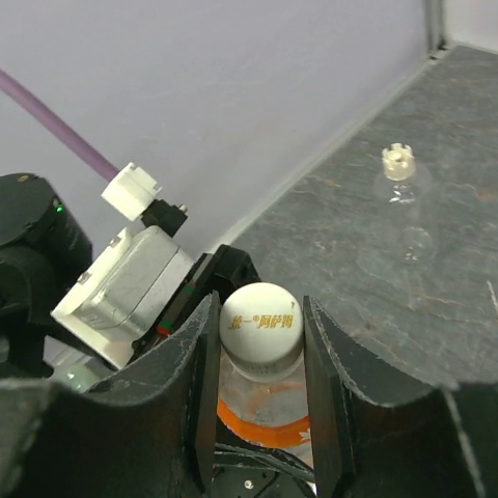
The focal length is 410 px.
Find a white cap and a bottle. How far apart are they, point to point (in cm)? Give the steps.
White cap: at (260, 315), depth ≈ 12.6 cm
Bottle: at (403, 189), depth ≈ 46.2 cm
Gap across the image ≈ 18.0 cm
Depth gap = 46.2 - 12.6 = 33.6 cm
Distance = √(gap across the image² + depth gap²) = √(18.0² + 33.6²) = 38.1 cm
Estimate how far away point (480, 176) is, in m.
0.60
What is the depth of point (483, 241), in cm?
54.3
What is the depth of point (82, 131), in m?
0.54
